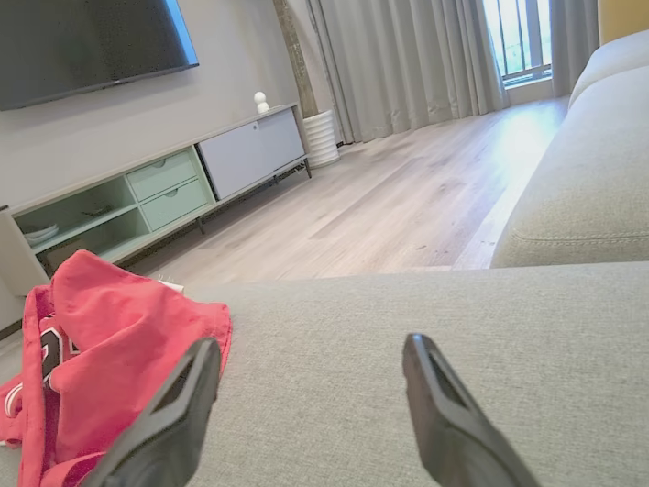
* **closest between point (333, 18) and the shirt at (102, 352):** the shirt at (102, 352)
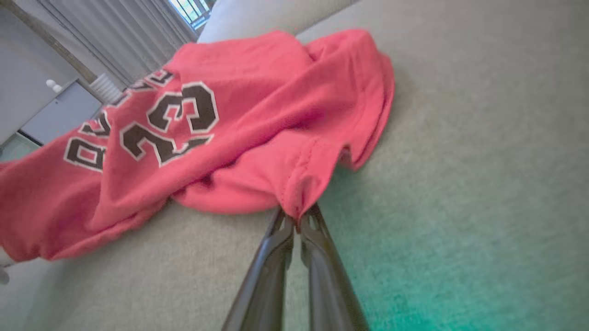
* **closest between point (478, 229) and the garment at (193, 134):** point (478, 229)
